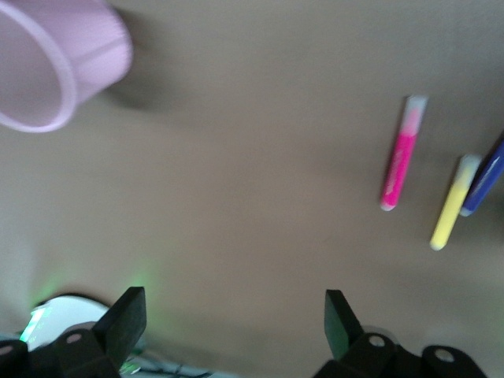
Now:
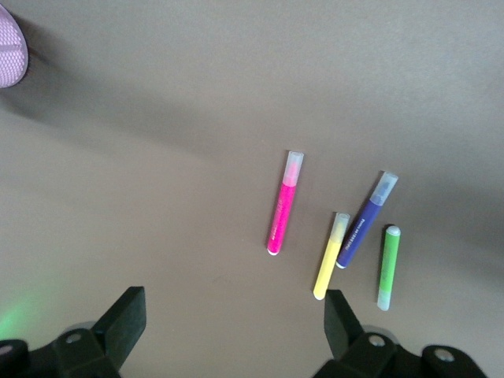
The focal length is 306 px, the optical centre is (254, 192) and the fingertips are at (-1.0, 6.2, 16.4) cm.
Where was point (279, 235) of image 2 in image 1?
[395, 189]
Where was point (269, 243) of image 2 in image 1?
[384, 199]
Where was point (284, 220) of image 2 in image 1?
[402, 173]
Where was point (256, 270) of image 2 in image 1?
[368, 228]
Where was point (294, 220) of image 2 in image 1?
[414, 170]
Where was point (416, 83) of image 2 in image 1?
out of view
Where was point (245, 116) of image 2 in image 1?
[357, 67]
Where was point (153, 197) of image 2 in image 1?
[258, 168]
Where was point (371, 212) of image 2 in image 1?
out of view
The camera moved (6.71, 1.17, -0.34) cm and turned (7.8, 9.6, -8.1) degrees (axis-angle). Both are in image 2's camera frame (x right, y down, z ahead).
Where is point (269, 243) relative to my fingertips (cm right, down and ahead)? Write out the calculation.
Same point in image 1: (384, 199)
Lens distortion: small
Corrected for the turn = (384, 199) rotated by (-7.8, -9.6, 8.1) degrees = (324, 254)
Shift in x = 324 - 269 = 55 px
Pixels from centre = 324 - 254 = 70 px
Depth = (focal length * move right - pixels from centre * move ahead) / shift = (306 * 6.71 - 70 * (-0.34)) / 55 = (2053.26 - (-23.8)) / 55 = 2077.06 / 55 = 37.8 cm
Right of the camera = (x - centre x) * depth / focal length = (269 - 254) * 37.8 / 306 = 1.9 cm
Down from the camera = (y - centre y) * depth / focal length = (243 - 192) * 37.8 / 306 = 6.3 cm
Offset = (right, down, depth) - fingertips = (1.9, 6.3, 37.8) - (-1.0, 6.2, 16.4) = (2.9, 0.1, 21.4) cm
Would the fingertips close on that exact spot? no
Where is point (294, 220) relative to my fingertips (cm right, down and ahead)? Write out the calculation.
Same point in image 1: (414, 170)
Lens distortion: small
Corrected for the turn = (414, 170) rotated by (-7.8, -9.6, 8.1) degrees = (353, 230)
Shift in x = 353 - 294 = 59 px
Pixels from centre = 353 - 254 = 99 px
Depth = (focal length * move right - pixels from centre * move ahead) / shift = (306 * 6.71 - 99 * (-0.34)) / 59 = (2053.26 - (-33.66)) / 59 = 2086.92 / 59 = 35.4 cm
Right of the camera = (x - centre x) * depth / focal length = (294 - 254) * 35.4 / 306 = 4.6 cm
Down from the camera = (y - centre y) * depth / focal length = (220 - 192) * 35.4 / 306 = 3.2 cm
Offset = (right, down, depth) - fingertips = (4.6, 3.2, 35.4) - (-1.0, 6.2, 16.4) = (5.6, -3.0, 19.0) cm
Would the fingertips close on that exact spot? no
